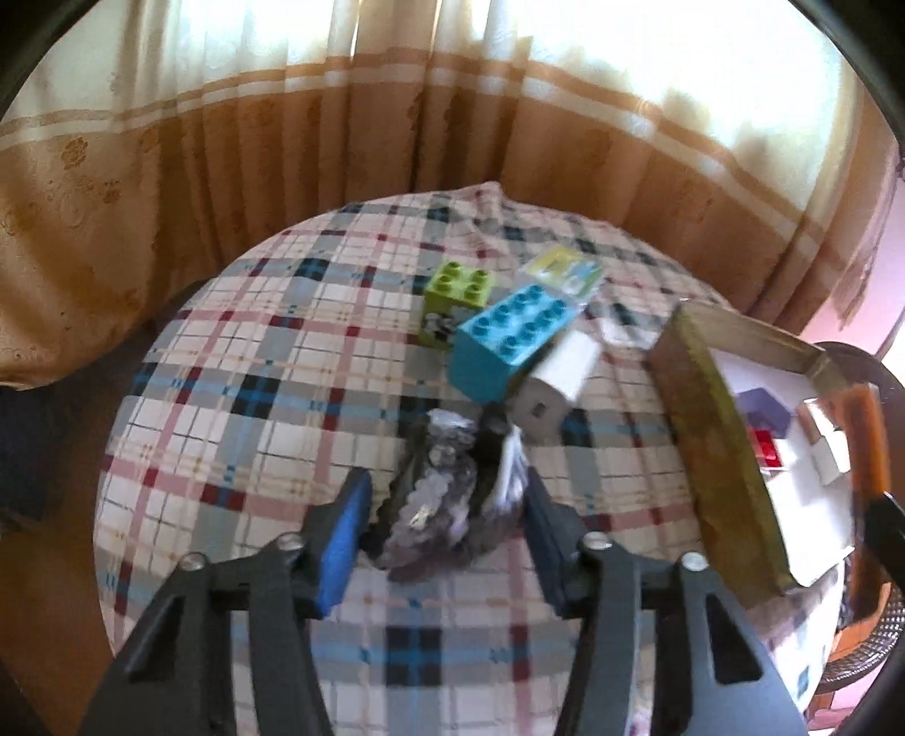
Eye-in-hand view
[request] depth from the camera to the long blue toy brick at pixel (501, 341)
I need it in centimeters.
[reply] 14.8 centimeters
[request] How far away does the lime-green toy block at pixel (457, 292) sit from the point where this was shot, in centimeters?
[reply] 17.1 centimeters
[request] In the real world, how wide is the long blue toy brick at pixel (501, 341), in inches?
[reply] 1.3 inches
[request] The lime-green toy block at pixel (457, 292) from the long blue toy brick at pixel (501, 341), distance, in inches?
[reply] 1.6 inches
